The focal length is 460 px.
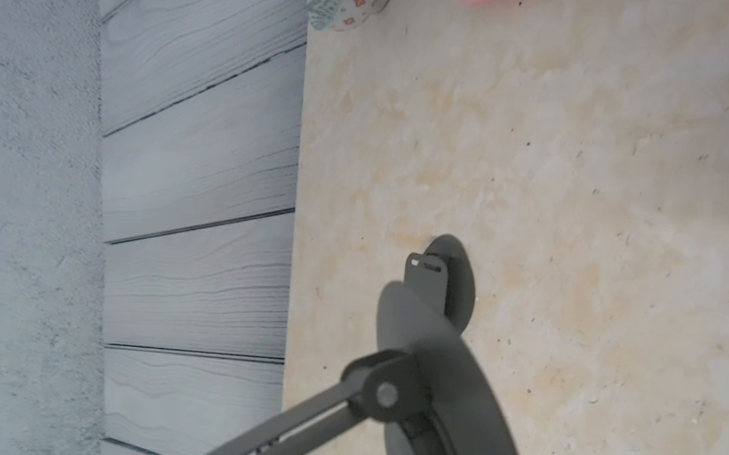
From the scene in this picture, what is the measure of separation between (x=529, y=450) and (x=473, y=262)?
0.431ft

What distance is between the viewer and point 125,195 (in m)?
0.688

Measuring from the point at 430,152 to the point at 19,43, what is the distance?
506 mm

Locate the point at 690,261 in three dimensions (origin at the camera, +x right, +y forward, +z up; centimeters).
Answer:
(15.3, 19.3, -1.3)

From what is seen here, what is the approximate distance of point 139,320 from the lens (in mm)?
699

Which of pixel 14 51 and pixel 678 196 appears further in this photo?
pixel 14 51

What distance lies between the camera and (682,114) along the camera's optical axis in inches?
8.20

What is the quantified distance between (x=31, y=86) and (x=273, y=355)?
16.42 inches

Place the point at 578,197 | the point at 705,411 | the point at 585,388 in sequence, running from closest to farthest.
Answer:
the point at 705,411, the point at 585,388, the point at 578,197

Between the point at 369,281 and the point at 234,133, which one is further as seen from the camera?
the point at 234,133

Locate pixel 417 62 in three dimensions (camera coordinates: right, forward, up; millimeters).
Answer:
(51, 435, 132)

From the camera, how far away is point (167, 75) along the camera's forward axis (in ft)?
2.300

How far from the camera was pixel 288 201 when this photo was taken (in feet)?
2.508

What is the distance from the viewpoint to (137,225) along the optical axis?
0.694m

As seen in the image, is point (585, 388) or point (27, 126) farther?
point (27, 126)

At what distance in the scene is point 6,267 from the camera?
0.647 m

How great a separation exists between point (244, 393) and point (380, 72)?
1.661 ft

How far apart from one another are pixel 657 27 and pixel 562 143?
7.2 cm

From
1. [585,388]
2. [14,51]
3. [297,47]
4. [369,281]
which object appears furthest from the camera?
[297,47]

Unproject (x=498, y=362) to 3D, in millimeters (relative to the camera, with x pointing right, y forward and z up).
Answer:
(93, 302, -87)

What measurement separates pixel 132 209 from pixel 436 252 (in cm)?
47.1

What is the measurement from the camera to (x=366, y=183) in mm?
506

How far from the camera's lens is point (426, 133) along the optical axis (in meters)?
0.411
